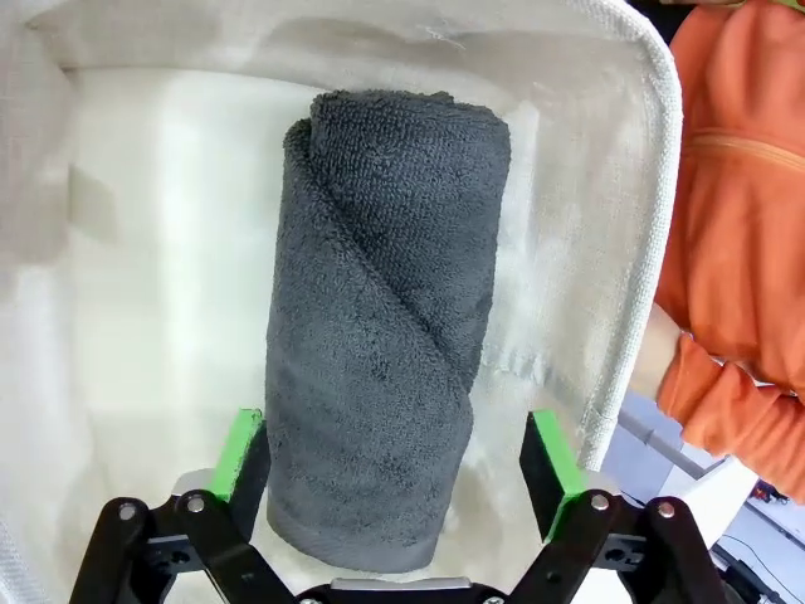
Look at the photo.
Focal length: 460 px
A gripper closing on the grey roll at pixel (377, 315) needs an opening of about 0.08 meters.
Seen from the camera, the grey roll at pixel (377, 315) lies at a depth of 0.15 meters.
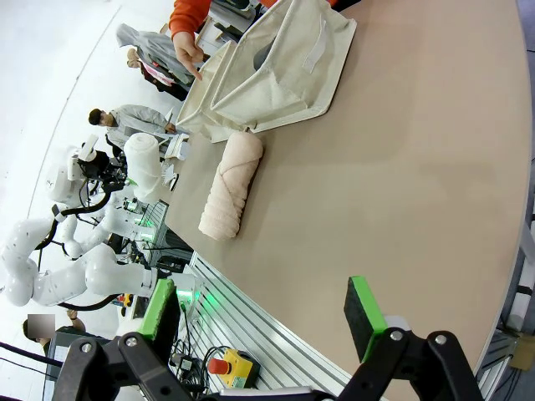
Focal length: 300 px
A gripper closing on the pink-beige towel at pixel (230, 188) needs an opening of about 0.07 meters.
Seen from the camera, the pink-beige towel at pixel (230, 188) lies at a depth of 0.57 meters.
